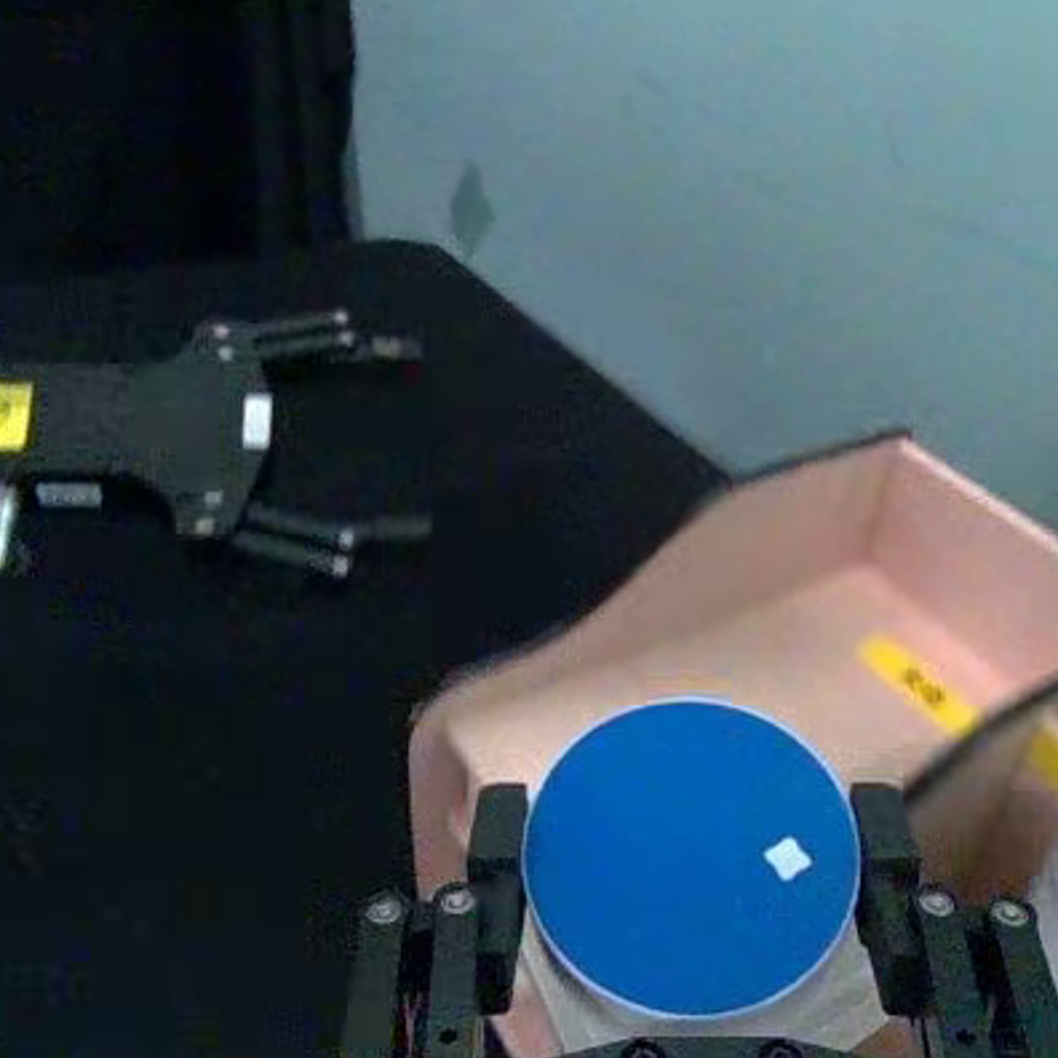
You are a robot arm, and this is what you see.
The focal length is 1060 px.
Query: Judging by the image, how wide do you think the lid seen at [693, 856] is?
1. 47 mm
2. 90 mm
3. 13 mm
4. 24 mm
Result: 1.
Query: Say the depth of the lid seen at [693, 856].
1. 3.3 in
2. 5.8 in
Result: 2.
